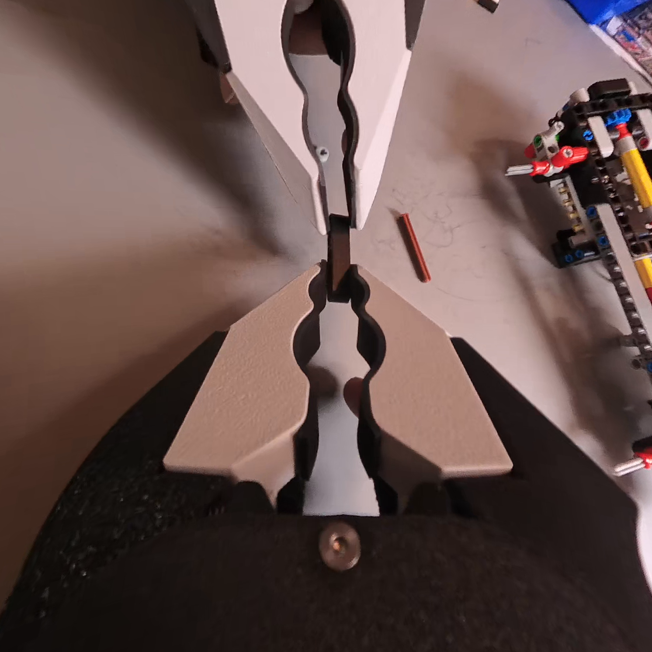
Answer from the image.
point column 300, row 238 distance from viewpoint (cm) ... 17.3
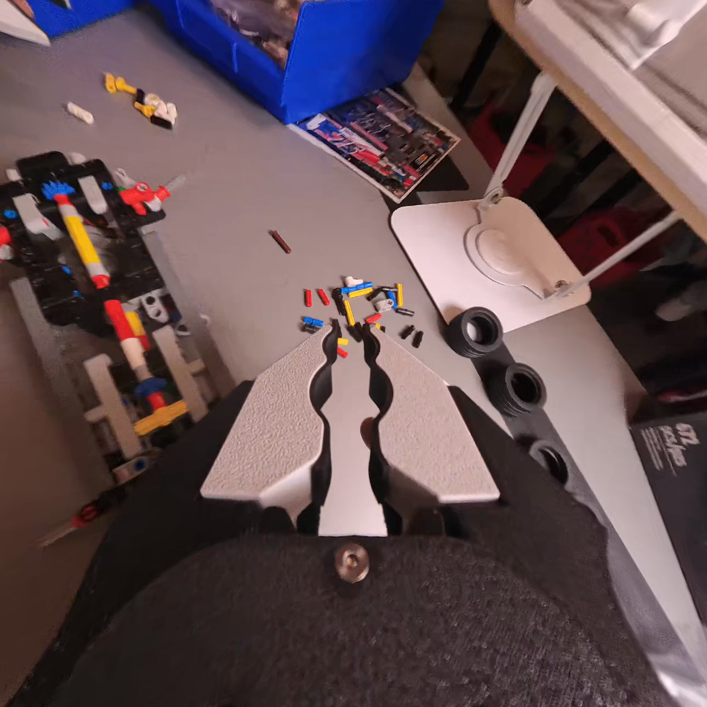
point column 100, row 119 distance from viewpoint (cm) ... 26.4
